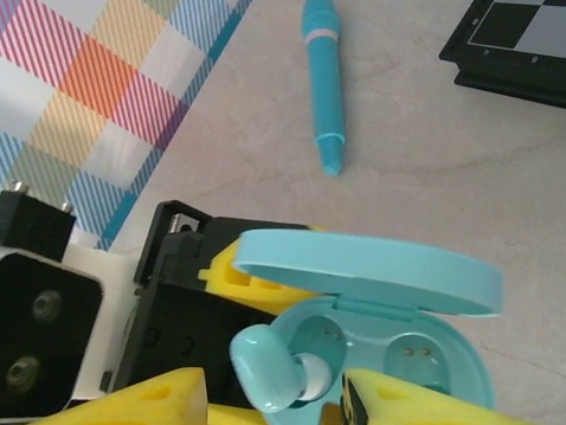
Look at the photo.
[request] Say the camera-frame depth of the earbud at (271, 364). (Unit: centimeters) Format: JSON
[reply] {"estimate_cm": 10.7}
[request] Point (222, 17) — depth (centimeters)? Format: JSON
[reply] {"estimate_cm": 76.6}
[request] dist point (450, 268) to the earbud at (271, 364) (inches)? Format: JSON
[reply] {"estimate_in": 1.8}
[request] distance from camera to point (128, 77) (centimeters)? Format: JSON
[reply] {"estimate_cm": 69.9}
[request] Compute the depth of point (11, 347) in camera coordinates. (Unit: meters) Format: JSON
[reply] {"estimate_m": 0.109}
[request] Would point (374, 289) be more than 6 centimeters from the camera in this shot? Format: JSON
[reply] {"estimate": true}
